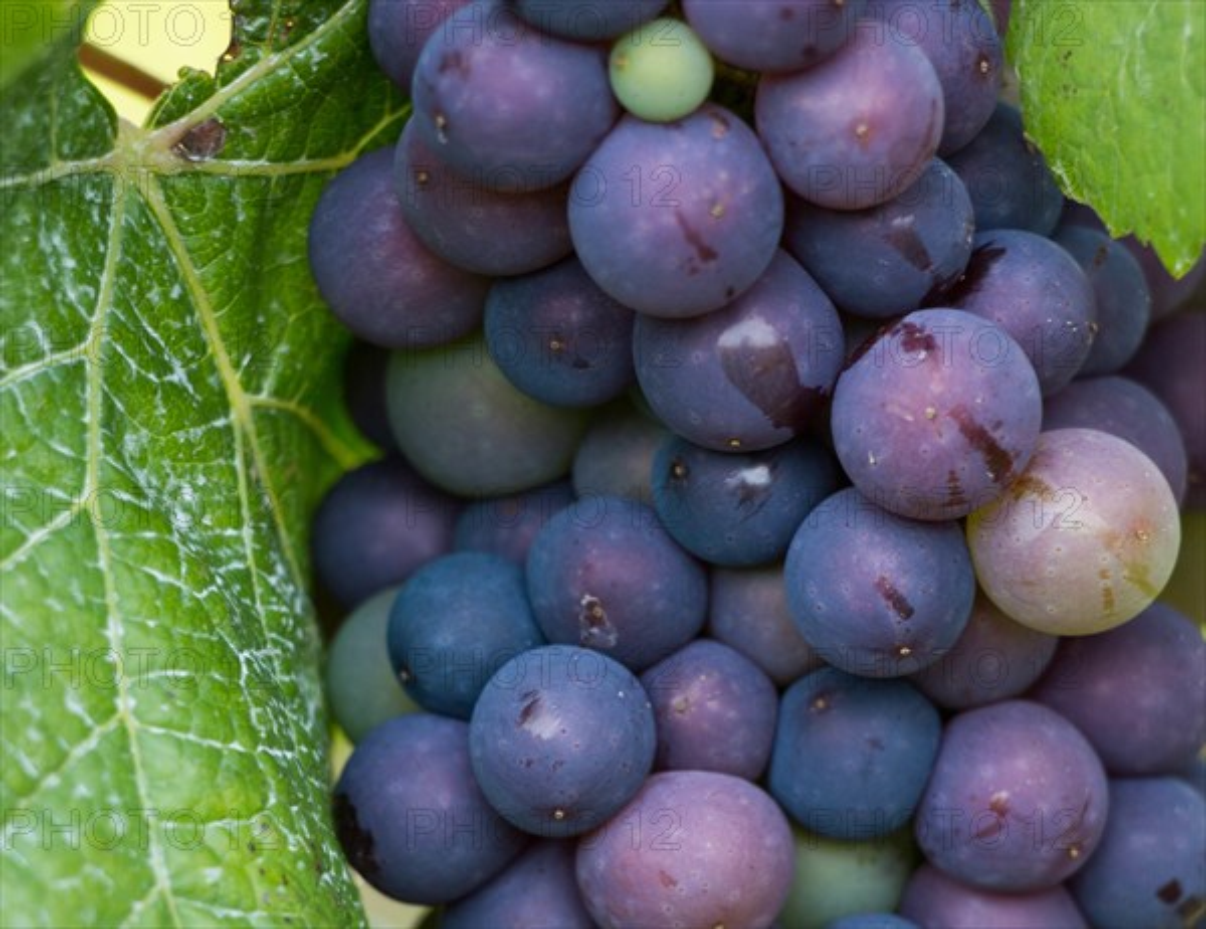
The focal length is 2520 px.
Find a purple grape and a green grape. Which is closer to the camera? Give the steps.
Purple grape: pixel (676, 212), depth ~ 16.8 cm
Green grape: pixel (364, 670), depth ~ 20.1 cm
Comparison: 16.8 < 20.1
Closer: purple grape
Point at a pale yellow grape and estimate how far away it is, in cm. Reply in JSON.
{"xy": [1078, 535], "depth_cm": 17.5}
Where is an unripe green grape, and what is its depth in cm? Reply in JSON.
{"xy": [660, 71], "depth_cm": 16.8}
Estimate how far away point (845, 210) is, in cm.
17.4
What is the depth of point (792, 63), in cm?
16.7
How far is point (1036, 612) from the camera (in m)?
0.178
